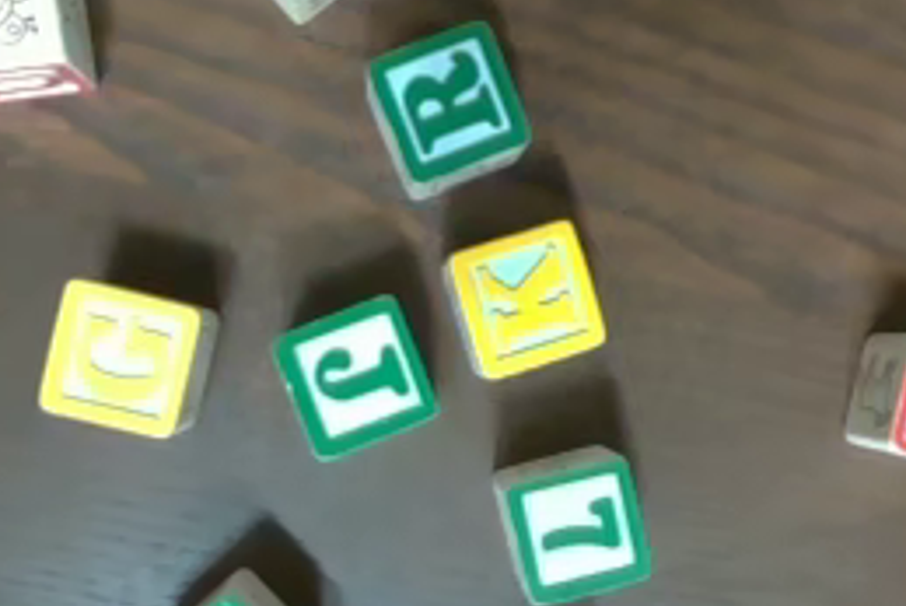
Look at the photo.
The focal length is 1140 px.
40 millimeters: is the green block at (351, 362) wider than that? Write 1 for yes and 0 for no.
0

Let's figure out how wide the yellow block at (529, 310) is. (in mm) Use a full sentence.
The breadth of the yellow block at (529, 310) is about 30 millimeters.

